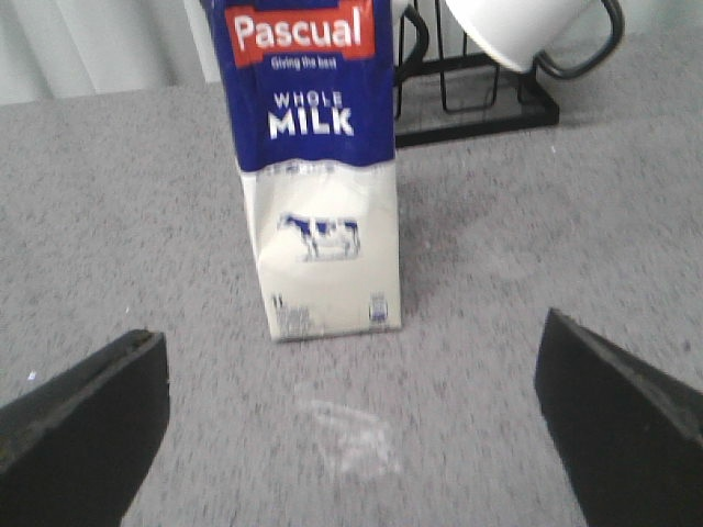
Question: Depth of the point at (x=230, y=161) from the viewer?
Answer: 46.4 centimetres.

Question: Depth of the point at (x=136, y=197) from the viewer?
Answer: 43.8 centimetres.

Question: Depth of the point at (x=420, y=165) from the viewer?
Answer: 43.3 centimetres.

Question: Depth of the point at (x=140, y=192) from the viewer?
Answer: 44.3 centimetres.

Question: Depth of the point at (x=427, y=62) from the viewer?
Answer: 54.6 centimetres.

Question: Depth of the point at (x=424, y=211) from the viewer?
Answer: 38.8 centimetres.

